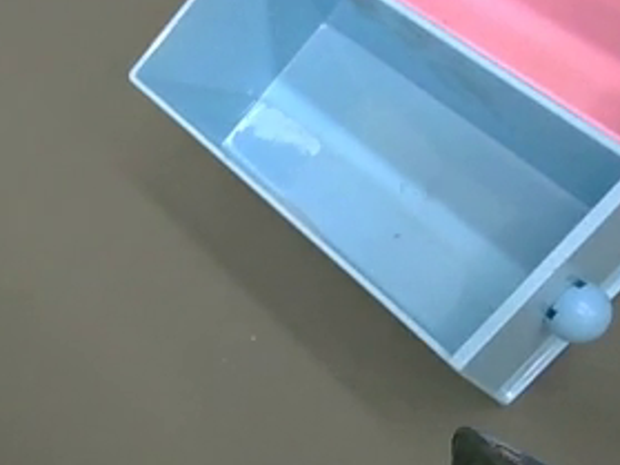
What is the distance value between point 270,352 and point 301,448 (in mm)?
41

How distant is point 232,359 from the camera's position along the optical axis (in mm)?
352

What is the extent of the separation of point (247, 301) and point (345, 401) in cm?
6.0

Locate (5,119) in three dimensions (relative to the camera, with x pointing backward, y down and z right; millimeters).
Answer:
(-441, -59, -157)

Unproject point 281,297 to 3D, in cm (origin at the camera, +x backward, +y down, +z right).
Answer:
(-35.5, 2.6, -1.2)

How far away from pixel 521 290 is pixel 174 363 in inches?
6.50

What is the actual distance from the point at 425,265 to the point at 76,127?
19.0cm

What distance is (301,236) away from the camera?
0.362m

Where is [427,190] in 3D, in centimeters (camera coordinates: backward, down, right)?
(-34.9, -1.5, 4.4)

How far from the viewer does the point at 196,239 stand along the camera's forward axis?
1.240 ft

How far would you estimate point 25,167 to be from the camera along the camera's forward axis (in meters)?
0.425

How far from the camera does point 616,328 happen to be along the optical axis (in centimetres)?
30.8

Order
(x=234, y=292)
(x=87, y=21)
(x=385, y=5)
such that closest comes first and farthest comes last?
1. (x=385, y=5)
2. (x=234, y=292)
3. (x=87, y=21)

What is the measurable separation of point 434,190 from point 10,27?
25.4cm

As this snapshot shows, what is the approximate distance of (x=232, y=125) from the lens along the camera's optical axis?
0.387m

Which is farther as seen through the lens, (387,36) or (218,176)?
(218,176)

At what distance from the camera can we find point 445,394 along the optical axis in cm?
31.9

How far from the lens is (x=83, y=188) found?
409mm

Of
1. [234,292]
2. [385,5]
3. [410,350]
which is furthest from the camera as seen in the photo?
[234,292]

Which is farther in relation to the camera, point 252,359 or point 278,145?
point 278,145

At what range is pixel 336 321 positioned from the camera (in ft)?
1.125

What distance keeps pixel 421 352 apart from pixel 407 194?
0.064m

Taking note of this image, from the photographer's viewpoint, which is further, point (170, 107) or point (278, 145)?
point (278, 145)
